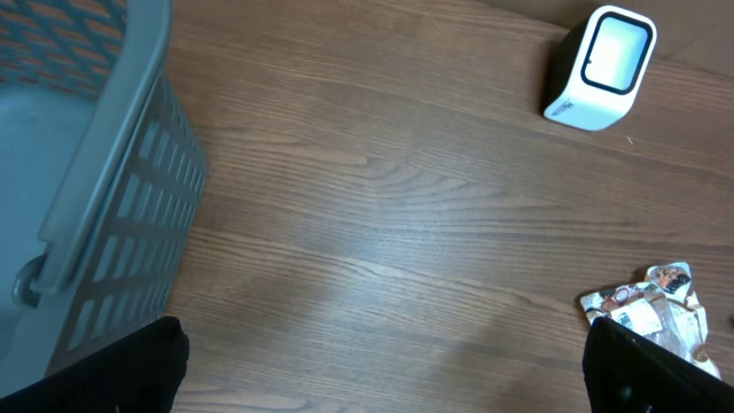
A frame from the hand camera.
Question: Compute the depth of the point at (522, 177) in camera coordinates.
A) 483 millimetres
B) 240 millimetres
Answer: A

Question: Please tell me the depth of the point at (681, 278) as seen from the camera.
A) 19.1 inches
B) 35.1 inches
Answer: A

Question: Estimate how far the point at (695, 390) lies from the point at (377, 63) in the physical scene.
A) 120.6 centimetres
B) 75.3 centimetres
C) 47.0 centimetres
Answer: C

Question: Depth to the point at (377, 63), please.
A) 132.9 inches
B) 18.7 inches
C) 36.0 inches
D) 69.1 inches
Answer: B

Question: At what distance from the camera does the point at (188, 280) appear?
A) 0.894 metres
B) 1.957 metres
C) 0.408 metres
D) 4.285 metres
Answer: C

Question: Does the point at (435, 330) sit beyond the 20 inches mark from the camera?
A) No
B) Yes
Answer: A

